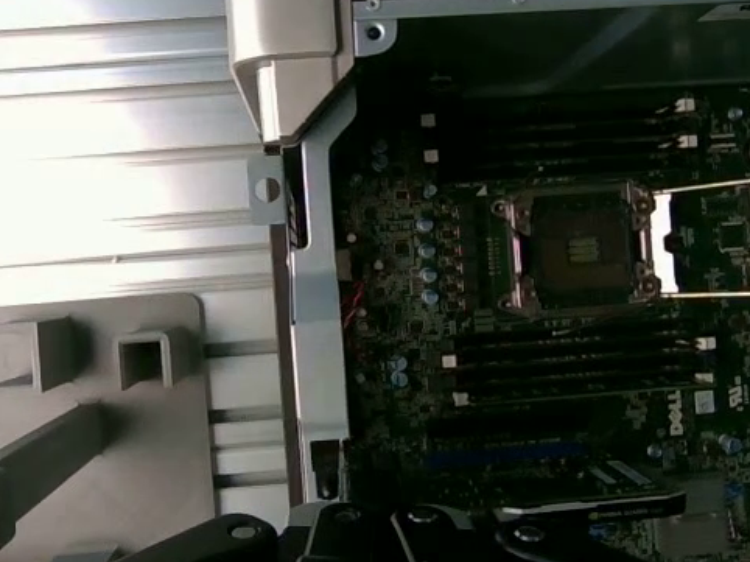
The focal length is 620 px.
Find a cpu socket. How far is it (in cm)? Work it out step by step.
Pixel: (579, 254)
Endpoints: (506, 255), (649, 242)
Span in the image = sqrt((649 - 506)^2 + (255 - 242)^2) = 144 px
Real span ≈ 8.3 cm
Distance from the camera = focal length * real span / span in the image = 620 * 8.3 / 144 = 35.7 cm
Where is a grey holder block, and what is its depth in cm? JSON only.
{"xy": [53, 351], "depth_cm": 34.3}
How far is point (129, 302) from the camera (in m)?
0.368
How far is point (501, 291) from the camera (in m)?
0.358
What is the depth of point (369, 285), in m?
0.355
